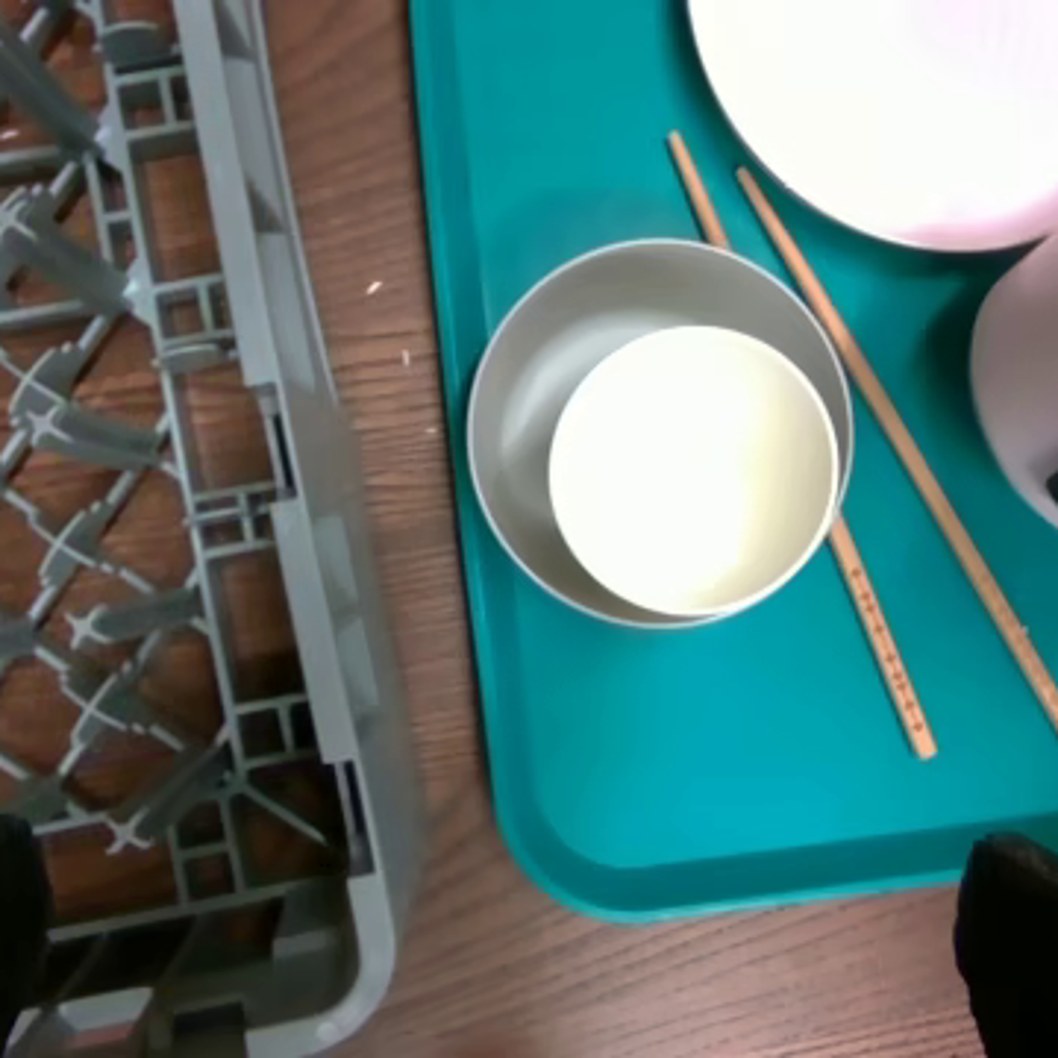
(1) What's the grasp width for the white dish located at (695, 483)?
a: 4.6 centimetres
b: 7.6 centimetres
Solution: b
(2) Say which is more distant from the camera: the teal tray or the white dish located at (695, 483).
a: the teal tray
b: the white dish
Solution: a
